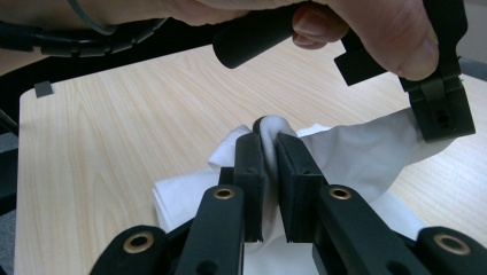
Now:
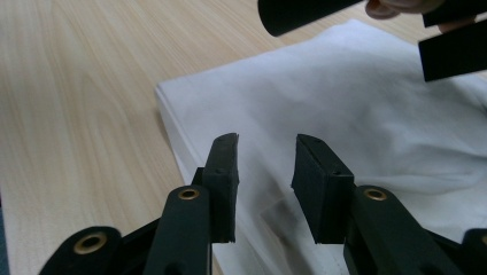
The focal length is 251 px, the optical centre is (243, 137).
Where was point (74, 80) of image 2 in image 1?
[88, 180]
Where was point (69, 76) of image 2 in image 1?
[84, 175]
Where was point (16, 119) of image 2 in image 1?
[36, 219]
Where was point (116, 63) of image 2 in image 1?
[124, 162]
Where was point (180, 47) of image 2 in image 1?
[179, 146]
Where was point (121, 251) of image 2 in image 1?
on the gripper
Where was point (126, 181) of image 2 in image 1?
out of view
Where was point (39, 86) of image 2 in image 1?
[59, 186]
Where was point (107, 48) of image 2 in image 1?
[118, 148]
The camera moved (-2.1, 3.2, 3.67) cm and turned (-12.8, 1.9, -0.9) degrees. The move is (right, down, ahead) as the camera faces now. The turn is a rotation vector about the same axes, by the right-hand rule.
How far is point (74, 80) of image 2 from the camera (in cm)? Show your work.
In image 1: (88, 180)
Lens distortion: small
With the camera's turn undone = (88, 180) rotated by (12.8, -1.9, 0.9) degrees = (78, 121)
Shift in y = 121 − 80 = 41 px
Pixels from centre = 121 − 137 = -16 px
Depth = (focal length × move down − pixels from centre × move ahead) ÷ shift = (251 × 3.2 − (-16) × 3.67) ÷ 41 = (803.2 − (-58.72)) ÷ 41 = 861.92 ÷ 41 = 21.0 cm
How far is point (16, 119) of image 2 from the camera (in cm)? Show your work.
In image 1: (36, 219)
Lens distortion: small
With the camera's turn undone = (36, 219) rotated by (12.8, -1.9, 0.9) degrees = (31, 158)
Shift in y = 158 − 119 = 39 px
Pixels from centre = 158 − 137 = 21 px
Depth = (focal length × move down − pixels from centre × move ahead) ÷ shift = (251 × 3.2 − 21 × 3.67) ÷ 39 = (803.2 − 77.07) ÷ 39 = 726.13 ÷ 39 = 18.6 cm
